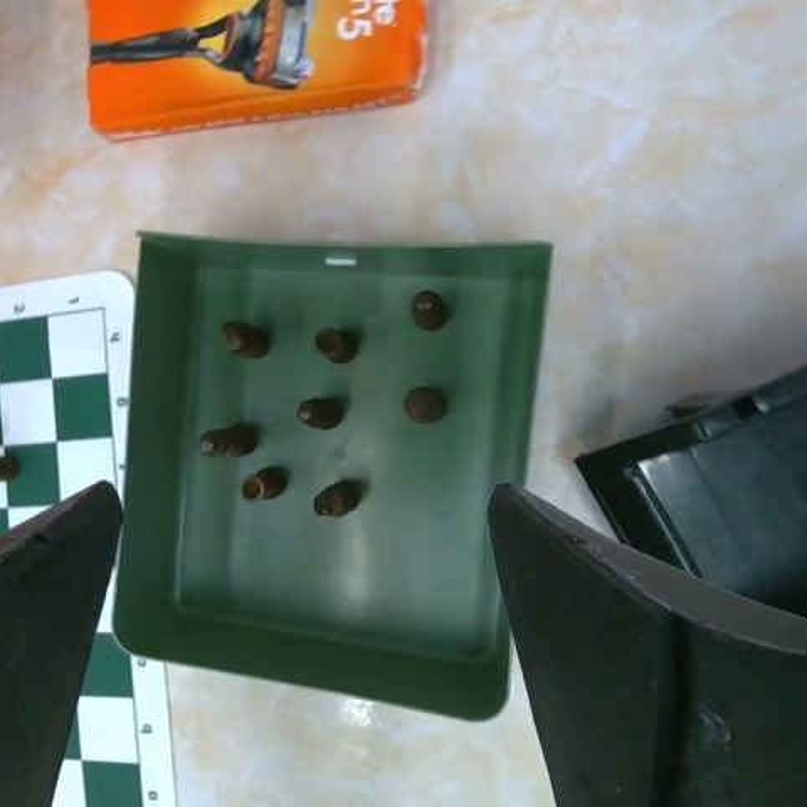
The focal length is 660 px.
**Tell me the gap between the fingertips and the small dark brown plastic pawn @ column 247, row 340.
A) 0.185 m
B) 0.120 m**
A

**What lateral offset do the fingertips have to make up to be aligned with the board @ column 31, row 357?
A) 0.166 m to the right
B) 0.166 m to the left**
B

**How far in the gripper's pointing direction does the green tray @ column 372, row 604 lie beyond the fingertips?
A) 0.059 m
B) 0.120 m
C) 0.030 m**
A

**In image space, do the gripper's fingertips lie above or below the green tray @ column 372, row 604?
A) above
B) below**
A

